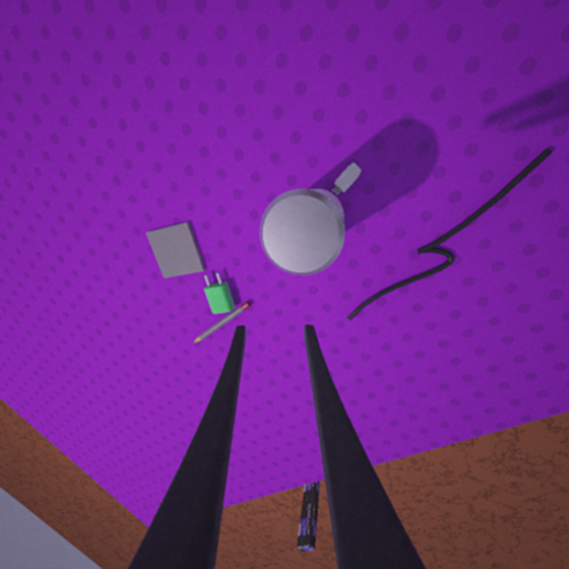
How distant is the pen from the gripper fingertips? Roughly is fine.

~274 mm

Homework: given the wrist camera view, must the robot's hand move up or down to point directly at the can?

up

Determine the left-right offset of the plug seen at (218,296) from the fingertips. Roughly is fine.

80 mm left

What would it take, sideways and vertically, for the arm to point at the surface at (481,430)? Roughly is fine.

289 mm right, 285 mm down

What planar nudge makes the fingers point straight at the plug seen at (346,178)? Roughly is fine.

79 mm right, 37 mm up

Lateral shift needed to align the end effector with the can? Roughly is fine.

22 mm right

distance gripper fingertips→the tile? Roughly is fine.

~286 mm

